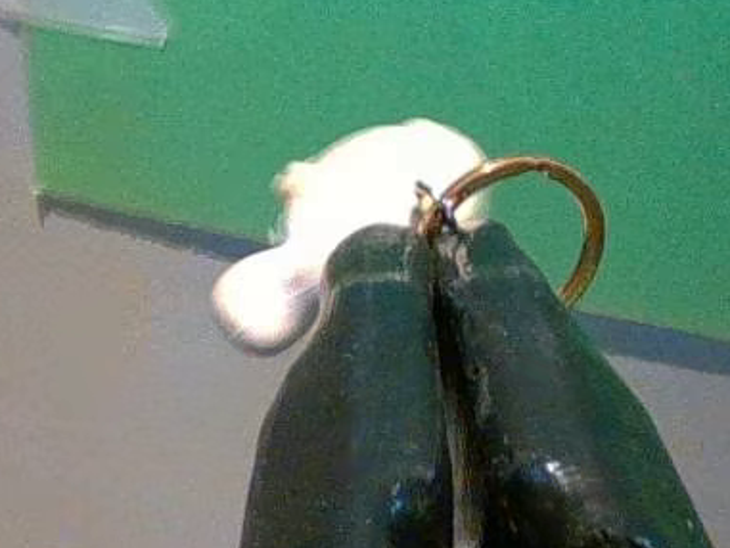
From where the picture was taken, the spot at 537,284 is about 8 centimetres away.
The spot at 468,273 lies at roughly 8 centimetres from the camera.
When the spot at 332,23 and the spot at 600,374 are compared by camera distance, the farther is the spot at 332,23.
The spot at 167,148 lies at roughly 41 centimetres from the camera.
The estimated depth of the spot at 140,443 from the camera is 58 centimetres.
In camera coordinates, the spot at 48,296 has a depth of 51 centimetres.
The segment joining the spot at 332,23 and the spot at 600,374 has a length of 31 centimetres.
